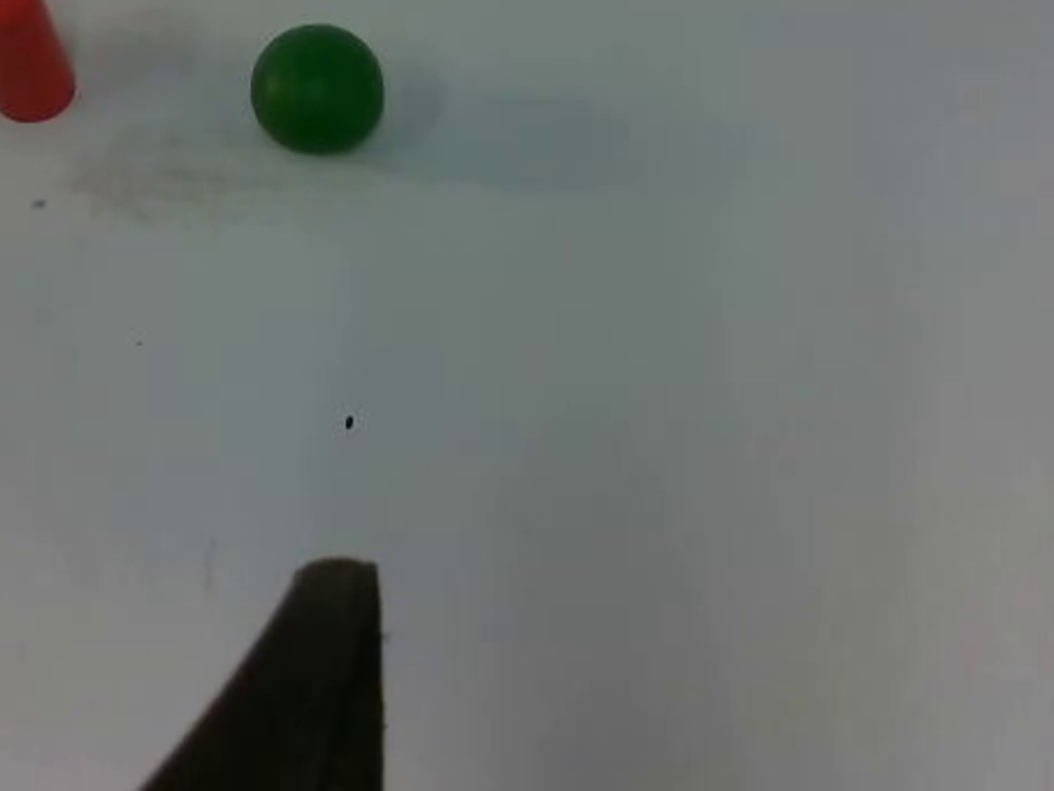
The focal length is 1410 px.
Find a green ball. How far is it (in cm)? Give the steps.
Location: (316, 77)
Edges: (251, 90), (384, 90)
Apparent size = 384 − 251 = 133 px
Actual size ≈ 4.3 cm
Depth = focal length × actual size ÷ apparent size = 1410 × 4.3 ÷ 133 = 45.6 cm
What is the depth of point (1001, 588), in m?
0.418
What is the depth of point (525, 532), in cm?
42.3
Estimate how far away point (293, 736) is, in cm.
8.5
